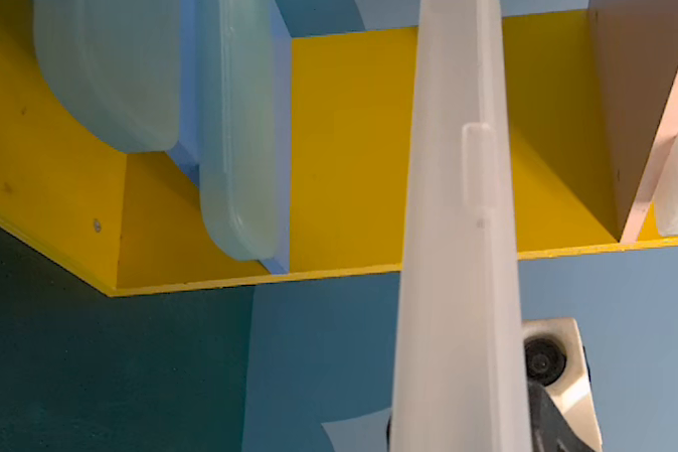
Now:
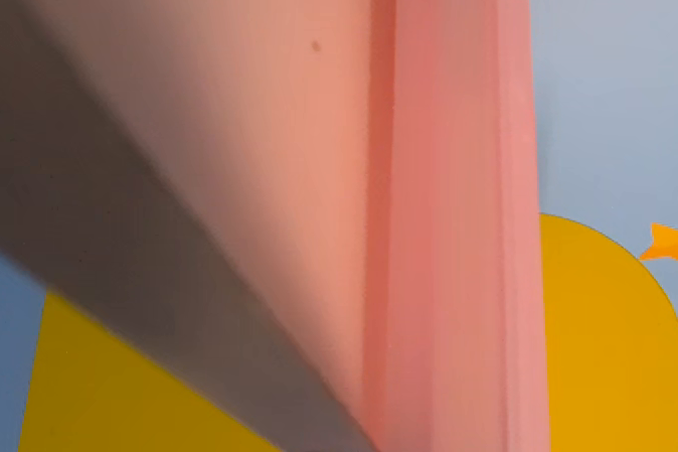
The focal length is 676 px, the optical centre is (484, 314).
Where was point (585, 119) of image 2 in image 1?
out of view
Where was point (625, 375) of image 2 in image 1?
out of view
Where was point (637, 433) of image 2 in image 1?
out of view
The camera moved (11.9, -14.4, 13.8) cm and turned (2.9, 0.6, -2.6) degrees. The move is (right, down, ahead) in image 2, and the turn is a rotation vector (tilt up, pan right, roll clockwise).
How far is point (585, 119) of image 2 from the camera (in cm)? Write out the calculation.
In image 1: out of view, so can't triangulate
Estimated depth: about 47.8 cm
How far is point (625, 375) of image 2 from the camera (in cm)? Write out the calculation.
In image 1: out of view, so can't triangulate
Estimated depth: about 39.7 cm
